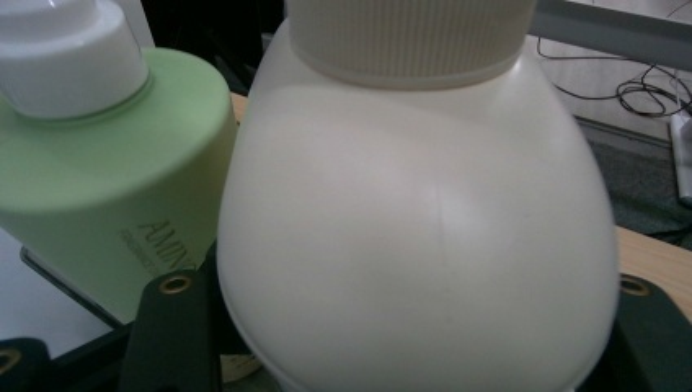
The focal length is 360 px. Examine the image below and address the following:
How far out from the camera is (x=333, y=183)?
6.1 cm

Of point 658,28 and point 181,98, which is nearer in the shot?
point 181,98

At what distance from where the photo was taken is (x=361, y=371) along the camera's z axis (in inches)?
2.23

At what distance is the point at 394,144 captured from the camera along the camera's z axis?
0.204 feet

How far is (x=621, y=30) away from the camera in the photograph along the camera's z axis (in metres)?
1.214

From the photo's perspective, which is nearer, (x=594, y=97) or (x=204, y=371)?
(x=204, y=371)

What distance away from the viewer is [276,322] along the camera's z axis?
60mm

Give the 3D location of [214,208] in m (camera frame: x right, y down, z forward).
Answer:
(-0.041, 0.004, 0.112)

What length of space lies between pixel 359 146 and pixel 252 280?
0.031m

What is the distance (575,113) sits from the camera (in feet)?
4.687

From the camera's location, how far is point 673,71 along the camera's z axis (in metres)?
1.632

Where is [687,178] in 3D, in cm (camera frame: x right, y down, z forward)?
(115.8, -5.6, 119.3)

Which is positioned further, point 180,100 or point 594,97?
point 594,97

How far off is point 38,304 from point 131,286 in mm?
221

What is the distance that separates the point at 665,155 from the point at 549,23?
645 millimetres

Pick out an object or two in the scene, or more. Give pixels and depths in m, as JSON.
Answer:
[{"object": "cream pump bottle", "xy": [416, 221], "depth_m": 0.057}]

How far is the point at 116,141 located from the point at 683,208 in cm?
155.8

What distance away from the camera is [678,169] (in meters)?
1.225
